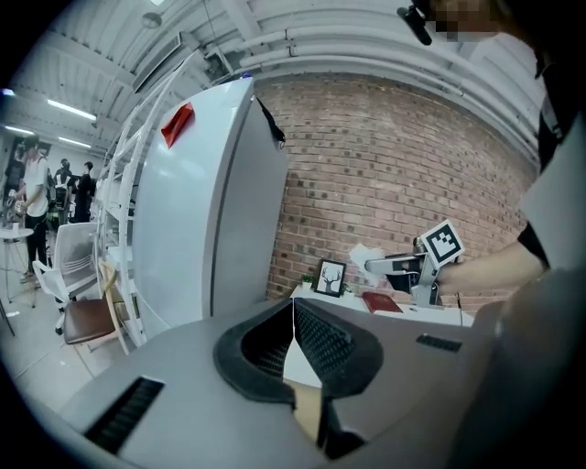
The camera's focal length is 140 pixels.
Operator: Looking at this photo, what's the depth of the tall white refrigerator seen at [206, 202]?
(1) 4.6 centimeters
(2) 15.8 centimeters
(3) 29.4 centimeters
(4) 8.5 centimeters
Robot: (3) 29.4 centimeters
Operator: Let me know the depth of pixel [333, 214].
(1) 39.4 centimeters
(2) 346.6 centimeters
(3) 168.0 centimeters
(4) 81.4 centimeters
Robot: (4) 81.4 centimeters
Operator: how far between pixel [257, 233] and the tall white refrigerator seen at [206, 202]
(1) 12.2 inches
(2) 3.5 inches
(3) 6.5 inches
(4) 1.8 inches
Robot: (1) 12.2 inches
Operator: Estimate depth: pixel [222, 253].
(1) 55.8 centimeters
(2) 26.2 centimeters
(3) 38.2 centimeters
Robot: (3) 38.2 centimeters
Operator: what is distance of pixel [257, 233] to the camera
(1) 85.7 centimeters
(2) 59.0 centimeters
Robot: (2) 59.0 centimeters
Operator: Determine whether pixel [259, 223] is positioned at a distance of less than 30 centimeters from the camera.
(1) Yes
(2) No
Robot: (2) No
